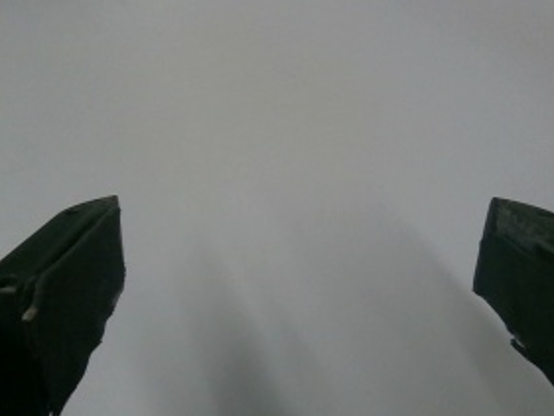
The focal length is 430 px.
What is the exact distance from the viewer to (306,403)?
14.7 centimetres

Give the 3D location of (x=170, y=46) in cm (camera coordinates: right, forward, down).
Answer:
(-7.4, 29.1, -11.2)

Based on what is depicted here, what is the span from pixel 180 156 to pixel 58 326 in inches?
6.44

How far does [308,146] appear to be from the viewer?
0.225 m

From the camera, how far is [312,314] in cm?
16.7

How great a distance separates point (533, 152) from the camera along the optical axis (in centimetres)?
21.7

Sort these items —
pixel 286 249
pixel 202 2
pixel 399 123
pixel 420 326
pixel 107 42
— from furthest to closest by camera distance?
pixel 202 2 → pixel 107 42 → pixel 399 123 → pixel 286 249 → pixel 420 326

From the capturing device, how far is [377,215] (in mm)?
196

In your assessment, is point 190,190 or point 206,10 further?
point 206,10

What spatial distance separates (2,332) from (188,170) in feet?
0.526

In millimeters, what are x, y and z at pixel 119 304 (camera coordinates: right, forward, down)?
(-64, 171, 39)

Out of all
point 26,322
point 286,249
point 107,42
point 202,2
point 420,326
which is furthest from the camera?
point 202,2

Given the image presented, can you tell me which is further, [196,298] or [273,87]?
[273,87]

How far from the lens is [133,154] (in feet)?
0.738

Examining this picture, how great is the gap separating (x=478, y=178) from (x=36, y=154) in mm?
230

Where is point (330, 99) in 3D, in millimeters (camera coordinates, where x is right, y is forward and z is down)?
(30, 248, -63)

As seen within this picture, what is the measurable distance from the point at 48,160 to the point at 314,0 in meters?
0.224

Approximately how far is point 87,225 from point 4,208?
16.2 centimetres

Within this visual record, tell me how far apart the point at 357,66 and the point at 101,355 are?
0.707 ft

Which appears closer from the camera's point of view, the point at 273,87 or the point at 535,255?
the point at 535,255

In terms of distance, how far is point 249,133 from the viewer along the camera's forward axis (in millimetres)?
233

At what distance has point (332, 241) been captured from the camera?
18.8 cm

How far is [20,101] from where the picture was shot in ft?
0.853
